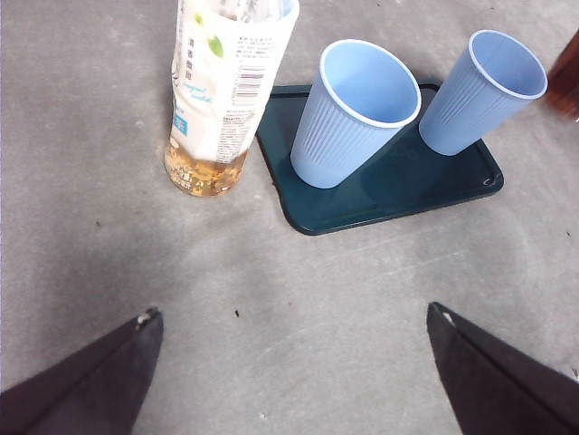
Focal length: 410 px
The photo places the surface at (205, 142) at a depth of 29.4 cm.
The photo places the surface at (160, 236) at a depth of 33.4 cm.
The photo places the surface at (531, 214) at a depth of 48.2 cm.
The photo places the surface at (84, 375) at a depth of 8.5 cm.
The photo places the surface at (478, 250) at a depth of 43.1 cm.
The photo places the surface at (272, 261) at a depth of 35.4 cm.
